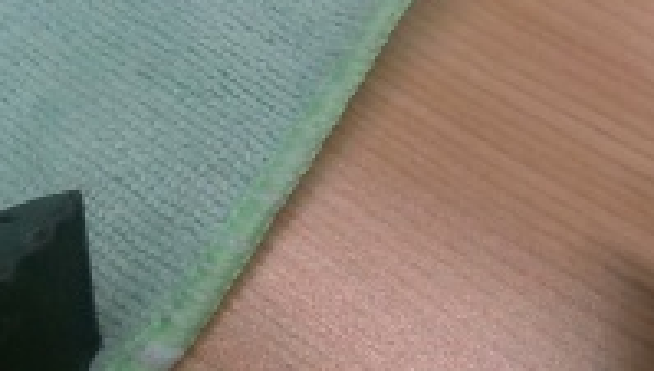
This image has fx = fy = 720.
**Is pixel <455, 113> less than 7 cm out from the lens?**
nope

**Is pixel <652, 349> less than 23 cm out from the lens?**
yep

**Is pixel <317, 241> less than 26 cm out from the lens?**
yep

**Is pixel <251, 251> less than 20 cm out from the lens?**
yep

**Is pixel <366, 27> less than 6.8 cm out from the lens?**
nope

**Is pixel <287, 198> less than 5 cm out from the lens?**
nope

